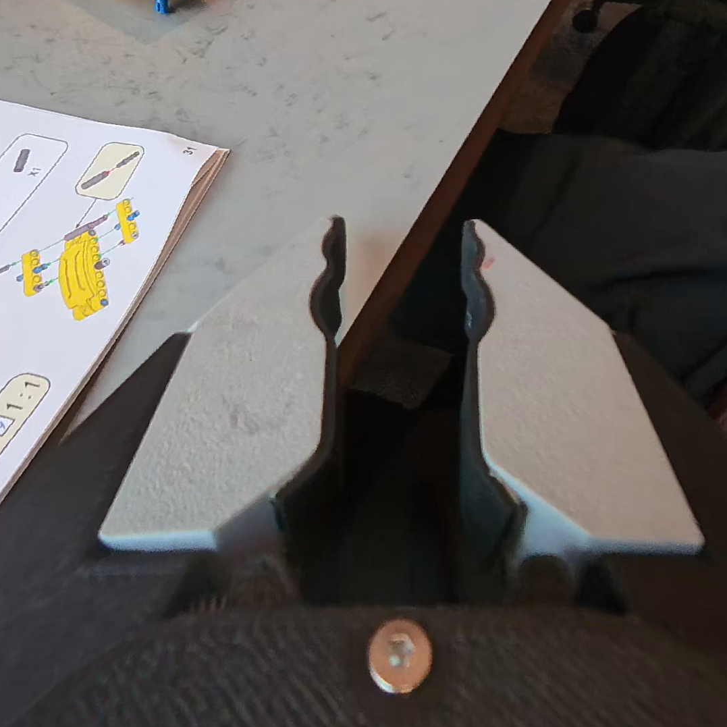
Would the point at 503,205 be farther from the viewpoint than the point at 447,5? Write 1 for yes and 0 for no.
1

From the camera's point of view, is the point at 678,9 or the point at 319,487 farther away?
The point at 678,9

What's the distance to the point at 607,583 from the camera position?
Approx. 6.4 centimetres

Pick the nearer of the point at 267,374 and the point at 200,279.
The point at 267,374

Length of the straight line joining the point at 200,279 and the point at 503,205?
Approx. 20.3 centimetres

